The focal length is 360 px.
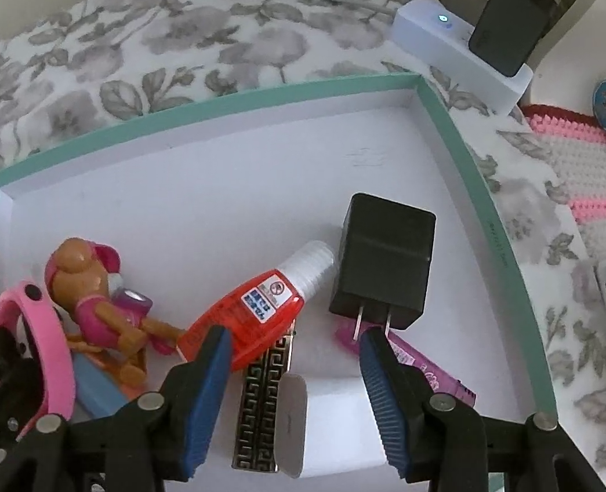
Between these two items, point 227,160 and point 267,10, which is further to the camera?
point 267,10

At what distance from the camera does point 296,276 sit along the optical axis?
14.2 cm

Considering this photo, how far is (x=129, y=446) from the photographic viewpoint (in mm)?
60

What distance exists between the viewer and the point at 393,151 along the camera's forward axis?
207 mm

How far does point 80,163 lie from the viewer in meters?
0.186

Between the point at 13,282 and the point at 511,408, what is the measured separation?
303 millimetres

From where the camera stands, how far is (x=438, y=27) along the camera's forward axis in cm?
22.0

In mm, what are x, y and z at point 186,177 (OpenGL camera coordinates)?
(-67, 39, -194)

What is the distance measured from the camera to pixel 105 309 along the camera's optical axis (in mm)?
130

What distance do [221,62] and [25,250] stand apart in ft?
0.614

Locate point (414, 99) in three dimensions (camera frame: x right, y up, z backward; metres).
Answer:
(0.072, 0.093, -0.207)

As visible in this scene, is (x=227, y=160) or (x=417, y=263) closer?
(x=417, y=263)

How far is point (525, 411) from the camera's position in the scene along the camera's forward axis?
15.2 cm

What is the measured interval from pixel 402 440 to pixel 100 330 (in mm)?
123

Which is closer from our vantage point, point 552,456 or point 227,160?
point 552,456

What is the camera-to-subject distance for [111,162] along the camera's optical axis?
0.636ft

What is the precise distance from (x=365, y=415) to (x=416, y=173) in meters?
0.139

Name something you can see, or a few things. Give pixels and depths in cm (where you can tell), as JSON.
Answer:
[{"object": "brown-and-pink toy pup", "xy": [94, 291], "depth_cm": 13.8}, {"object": "crocheted mat", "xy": [599, 175]}, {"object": "white charger", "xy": [332, 424], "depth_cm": 12.1}, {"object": "patterned lighter", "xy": [265, 398], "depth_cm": 14.4}, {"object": "purple tube", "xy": [425, 366]}, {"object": "black charger", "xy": [384, 262], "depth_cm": 14.7}]
